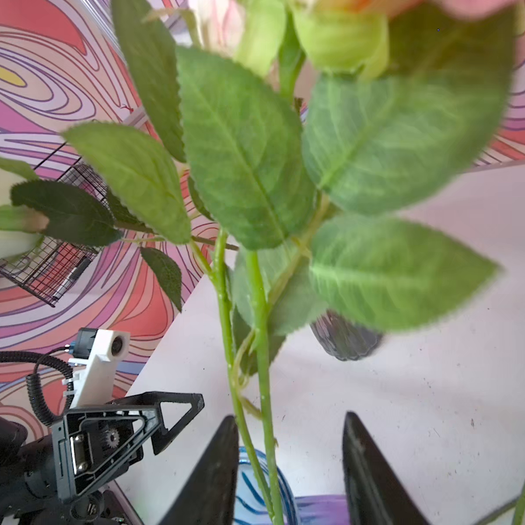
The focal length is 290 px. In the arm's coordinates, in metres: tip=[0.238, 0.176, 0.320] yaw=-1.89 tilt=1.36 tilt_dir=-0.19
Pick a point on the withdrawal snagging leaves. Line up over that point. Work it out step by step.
Withdrawal snagging leaves: at (245, 150)
Where the gripper would land: below the image
Offset right in the image ≈ 0.027 m
Offset up in the image ≈ 0.039 m
Image right, in the arm's axes = (cos(yaw), sin(yaw)) = (cos(-1.89), sin(-1.89)) = (-0.314, -0.949)
Image up, in the arm's axes = (-sin(yaw), cos(yaw)) = (0.949, -0.314)
Move = offset right × image right + offset up × image up = 0.027 × (-0.314, -0.949) + 0.039 × (0.949, -0.314) = (0.029, -0.038) m
Goal = tip + move = (0.238, 0.176) + (0.029, -0.038) = (0.267, 0.138) m
Distance to move = √(0.029² + (-0.038)²) = 0.048 m
Lined up before the move (within 0.02 m)? 0.048 ≥ 0.02, so no
